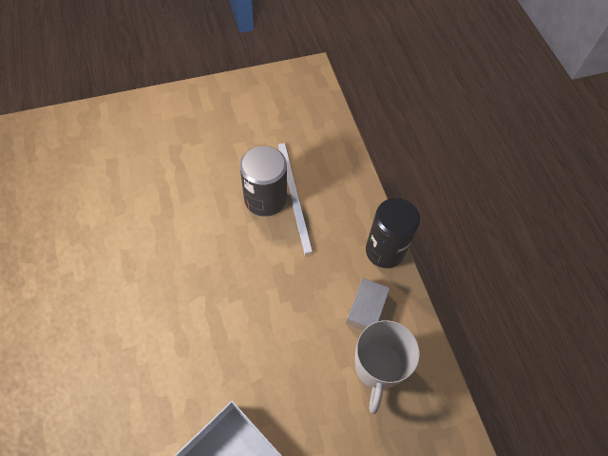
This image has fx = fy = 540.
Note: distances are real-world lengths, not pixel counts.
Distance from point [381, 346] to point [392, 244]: 15.7 cm
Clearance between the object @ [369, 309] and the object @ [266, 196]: 18.6 cm
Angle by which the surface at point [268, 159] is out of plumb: 90 degrees
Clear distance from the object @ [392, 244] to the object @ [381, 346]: 11.7 cm
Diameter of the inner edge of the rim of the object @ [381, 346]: 8.4 cm
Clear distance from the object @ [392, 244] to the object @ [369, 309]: 3.8 cm
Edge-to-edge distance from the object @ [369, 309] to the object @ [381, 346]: 1.0 cm
